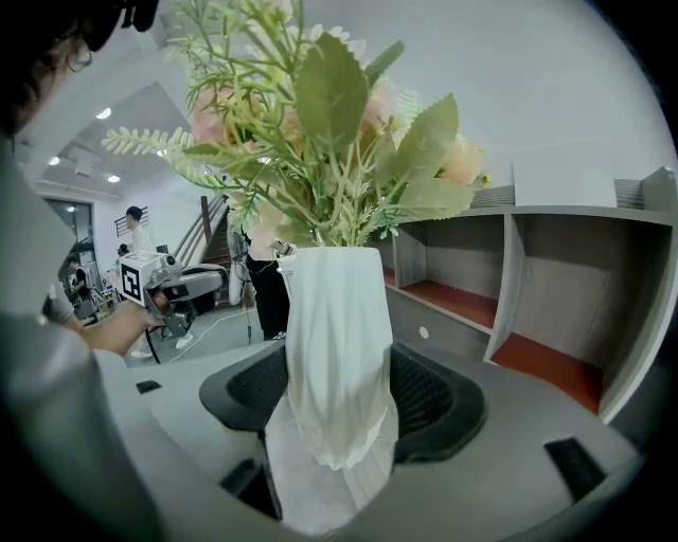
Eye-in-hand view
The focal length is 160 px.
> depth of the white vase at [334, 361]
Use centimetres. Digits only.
7.2
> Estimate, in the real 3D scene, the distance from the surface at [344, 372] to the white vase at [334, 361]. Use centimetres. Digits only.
0.8
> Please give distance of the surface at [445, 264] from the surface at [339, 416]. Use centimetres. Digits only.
46.3
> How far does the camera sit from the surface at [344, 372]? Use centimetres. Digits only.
7.2
